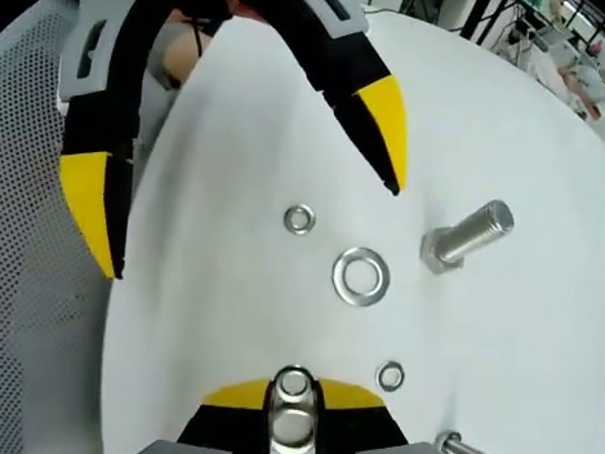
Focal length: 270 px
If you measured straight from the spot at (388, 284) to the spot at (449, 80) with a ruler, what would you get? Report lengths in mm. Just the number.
264
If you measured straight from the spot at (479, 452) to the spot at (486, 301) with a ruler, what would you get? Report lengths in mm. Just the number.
107
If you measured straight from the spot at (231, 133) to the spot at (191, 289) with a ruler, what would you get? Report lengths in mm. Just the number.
118
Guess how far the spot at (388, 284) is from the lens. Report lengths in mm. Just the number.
160
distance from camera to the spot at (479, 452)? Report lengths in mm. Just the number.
91
